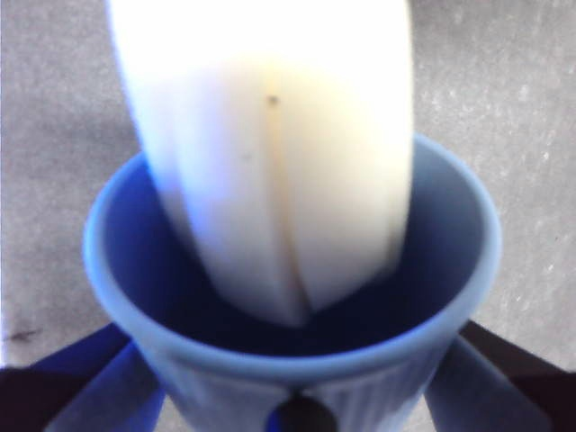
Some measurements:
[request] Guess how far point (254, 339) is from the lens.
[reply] approx. 13.3 cm
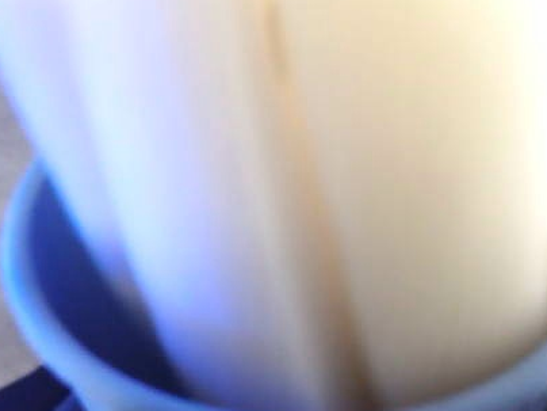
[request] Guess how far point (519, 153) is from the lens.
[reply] approx. 15.0 cm
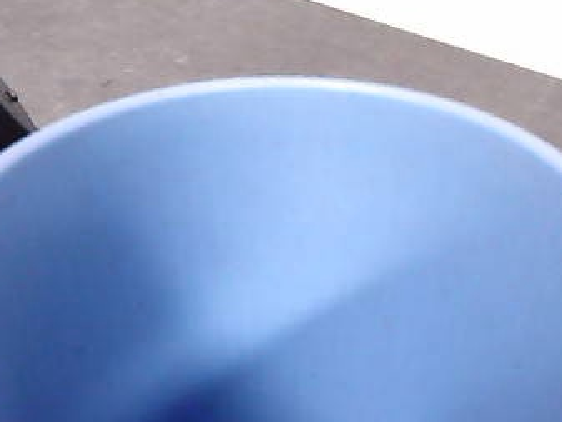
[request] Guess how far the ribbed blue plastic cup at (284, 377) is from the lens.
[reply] approx. 13.0 cm
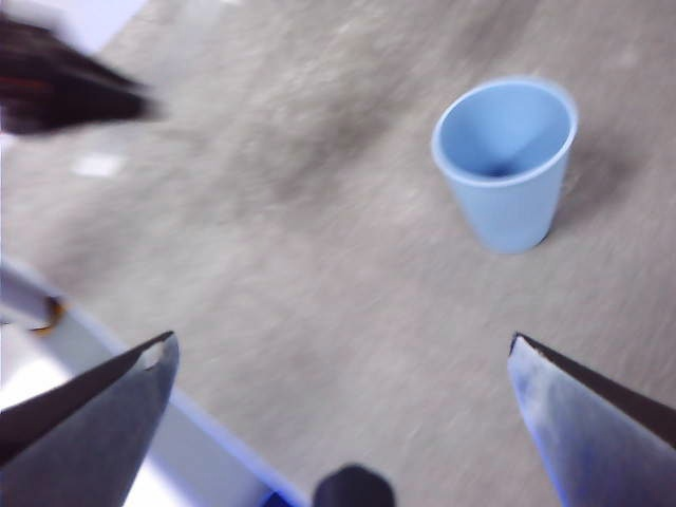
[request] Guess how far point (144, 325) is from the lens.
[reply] approx. 45.7 cm
